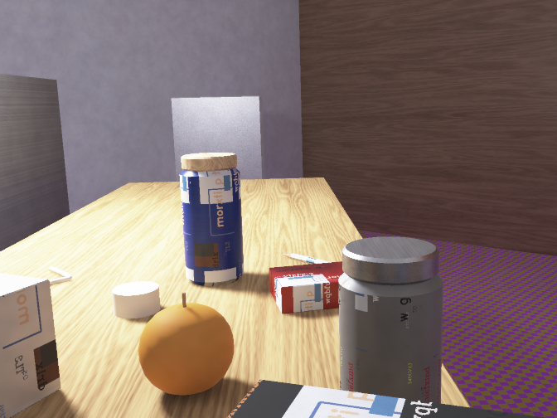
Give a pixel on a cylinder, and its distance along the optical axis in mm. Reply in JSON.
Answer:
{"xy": [136, 299], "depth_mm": 544}

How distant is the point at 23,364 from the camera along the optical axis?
38.7 centimetres

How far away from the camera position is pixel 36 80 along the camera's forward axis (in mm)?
1363

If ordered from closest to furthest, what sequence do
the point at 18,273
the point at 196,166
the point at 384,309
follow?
the point at 384,309, the point at 196,166, the point at 18,273

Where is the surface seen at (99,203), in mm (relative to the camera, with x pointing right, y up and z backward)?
(-367, 11, -1209)

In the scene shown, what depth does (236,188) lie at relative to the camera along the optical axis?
0.628 m

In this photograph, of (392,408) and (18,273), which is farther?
(18,273)

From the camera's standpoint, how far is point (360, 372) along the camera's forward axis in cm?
32.3

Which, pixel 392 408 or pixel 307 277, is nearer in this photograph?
pixel 392 408

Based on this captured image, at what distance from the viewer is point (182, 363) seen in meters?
0.371

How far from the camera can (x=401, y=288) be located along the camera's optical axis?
30.9 centimetres

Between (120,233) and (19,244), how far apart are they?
5.56 inches

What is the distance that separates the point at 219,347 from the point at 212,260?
0.246 m

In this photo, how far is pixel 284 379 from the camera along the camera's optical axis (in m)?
0.414

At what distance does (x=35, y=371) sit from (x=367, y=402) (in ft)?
0.830

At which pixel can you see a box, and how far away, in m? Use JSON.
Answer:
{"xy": [306, 287], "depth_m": 0.541}

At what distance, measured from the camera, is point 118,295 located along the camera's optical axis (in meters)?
0.547

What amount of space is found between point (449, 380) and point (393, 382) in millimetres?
105

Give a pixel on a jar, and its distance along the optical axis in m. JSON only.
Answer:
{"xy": [211, 218], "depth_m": 0.616}

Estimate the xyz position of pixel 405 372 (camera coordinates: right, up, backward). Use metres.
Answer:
(0.070, -0.090, -0.314)
